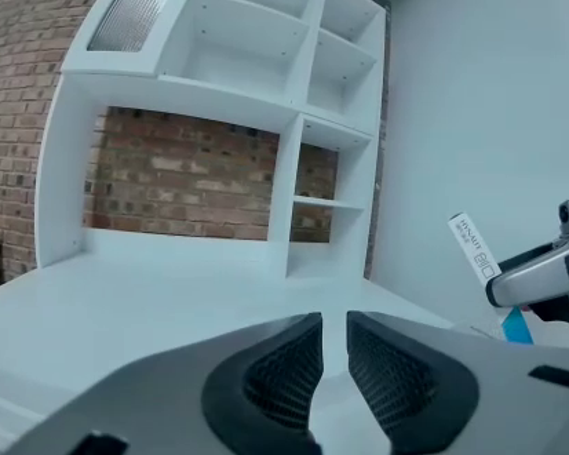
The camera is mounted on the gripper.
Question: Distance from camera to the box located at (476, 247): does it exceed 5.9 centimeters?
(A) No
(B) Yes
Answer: (B) Yes

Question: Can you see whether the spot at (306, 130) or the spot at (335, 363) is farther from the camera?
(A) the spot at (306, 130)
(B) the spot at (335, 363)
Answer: (A) the spot at (306, 130)

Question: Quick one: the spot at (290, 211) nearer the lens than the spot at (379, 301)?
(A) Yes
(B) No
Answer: (B) No

